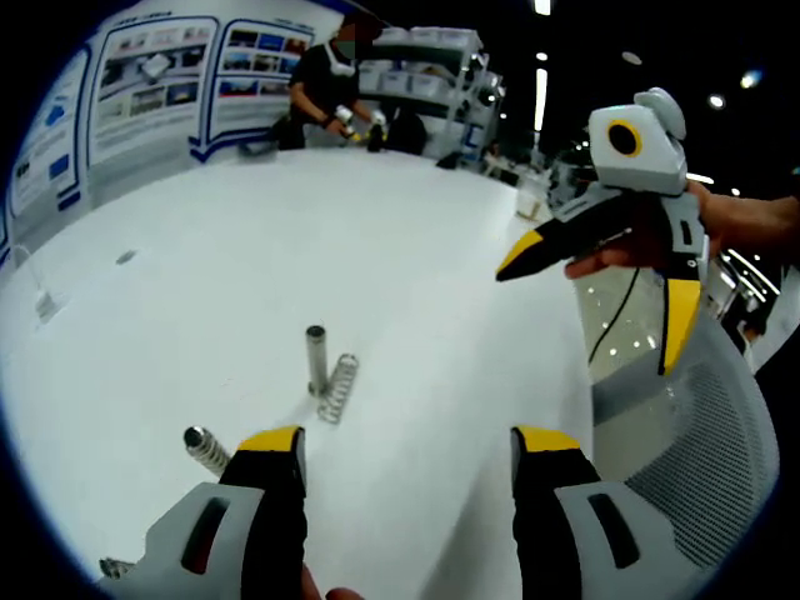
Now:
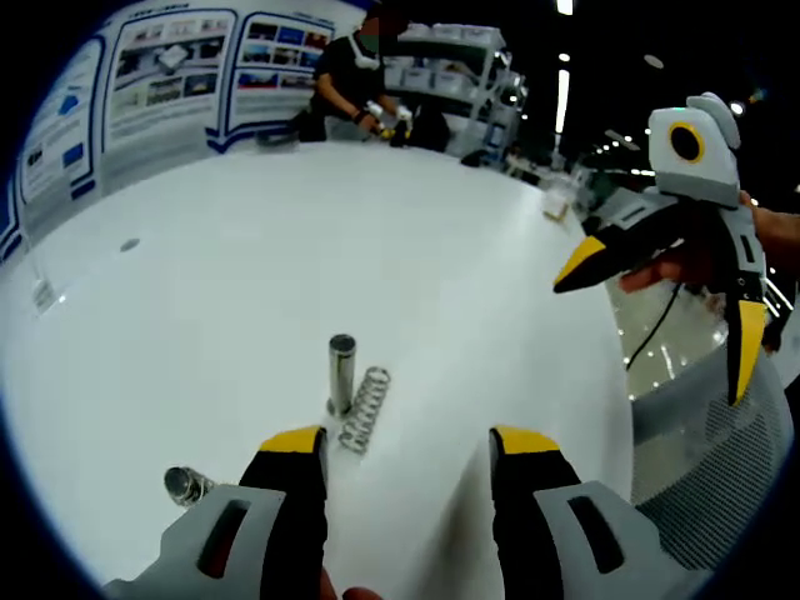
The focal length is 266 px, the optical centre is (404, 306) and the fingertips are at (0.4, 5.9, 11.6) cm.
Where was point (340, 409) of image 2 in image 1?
[318, 389]
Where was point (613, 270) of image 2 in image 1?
[553, 259]
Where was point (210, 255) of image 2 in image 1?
[202, 265]
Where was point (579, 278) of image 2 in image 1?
[519, 267]
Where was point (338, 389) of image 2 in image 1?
[315, 372]
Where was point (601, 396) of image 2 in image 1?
[560, 379]
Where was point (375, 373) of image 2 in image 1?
[346, 359]
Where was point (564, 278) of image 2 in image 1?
[505, 267]
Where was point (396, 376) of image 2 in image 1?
[364, 361]
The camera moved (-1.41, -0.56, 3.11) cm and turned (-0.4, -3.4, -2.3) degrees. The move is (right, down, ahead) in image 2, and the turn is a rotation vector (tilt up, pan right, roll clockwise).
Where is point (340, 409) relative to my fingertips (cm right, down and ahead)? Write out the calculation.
Match in image 1: (318, 389)
Lens distortion: small
With the camera's turn undone = (318, 389) rotated by (0.4, 3.4, 2.3) degrees = (332, 382)
Disparity in y = 382 - 409 = -27 px
Pixels from centre = 382 - 306 = 76 px
Depth = (focal length * move down - pixels from centre * move ahead) / disparity = (266 * (-0.56) - 76 * 3.11) / (-27) = (-148.96 - 236.36) / (-27) = -385.32 / (-27) = 14.3 cm
Right of the camera ~ -3.7 cm
Down from the camera ~ 6.0 cm
Offset = (right, down, depth) - fingertips = (-3.7, 6.0, 14.3) - (0.4, 5.9, 11.6) = (-4.1, 0.1, 2.7) cm
If I closed now, would that point be between the fingertips? no
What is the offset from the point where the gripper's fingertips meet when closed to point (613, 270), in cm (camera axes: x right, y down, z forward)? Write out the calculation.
Match in image 1: (553, 259)
Lens distortion: too large to triangulate
Depth by eye ~ 13.7 cm
Right of the camera ~ 14.1 cm
Down from the camera ~ -2.4 cm
Offset = (right, down, depth) - fingertips = (14.1, -2.4, 13.7) - (0.4, 5.9, 11.6) = (13.7, -8.3, 2.1) cm
If I closed now, would that point be between the fingertips? no
